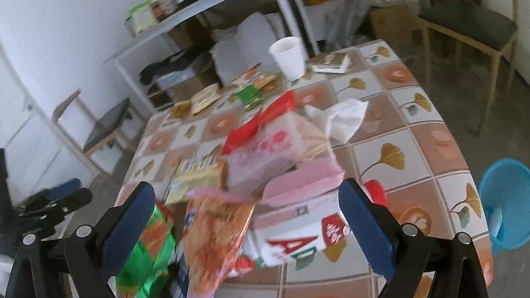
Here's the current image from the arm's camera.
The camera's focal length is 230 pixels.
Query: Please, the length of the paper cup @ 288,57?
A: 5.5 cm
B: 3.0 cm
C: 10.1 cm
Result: C
